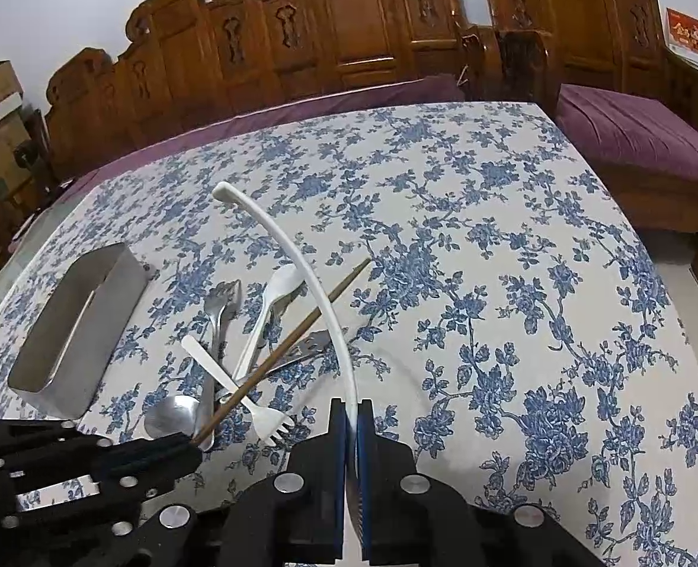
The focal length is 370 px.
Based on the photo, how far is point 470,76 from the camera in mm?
846

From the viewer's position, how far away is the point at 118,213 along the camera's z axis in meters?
0.599

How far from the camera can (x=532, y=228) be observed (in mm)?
321

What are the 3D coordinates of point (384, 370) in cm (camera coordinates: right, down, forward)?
(2.5, 6.1, 25.0)

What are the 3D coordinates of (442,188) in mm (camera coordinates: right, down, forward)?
(105, -109, 396)

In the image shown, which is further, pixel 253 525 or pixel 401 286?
pixel 401 286

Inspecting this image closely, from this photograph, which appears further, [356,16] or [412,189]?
[356,16]

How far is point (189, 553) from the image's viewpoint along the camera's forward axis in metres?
0.054

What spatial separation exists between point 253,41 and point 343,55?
1.157ft

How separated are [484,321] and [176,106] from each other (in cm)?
154.4

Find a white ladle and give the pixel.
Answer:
(310,278)

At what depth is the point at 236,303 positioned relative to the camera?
33.3cm

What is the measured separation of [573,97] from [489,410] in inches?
40.17

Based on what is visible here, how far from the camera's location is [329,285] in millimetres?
323

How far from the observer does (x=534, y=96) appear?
701mm

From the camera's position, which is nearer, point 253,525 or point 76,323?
point 253,525

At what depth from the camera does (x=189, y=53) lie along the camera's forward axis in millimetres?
1167

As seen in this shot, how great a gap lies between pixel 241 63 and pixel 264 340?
4.269 feet
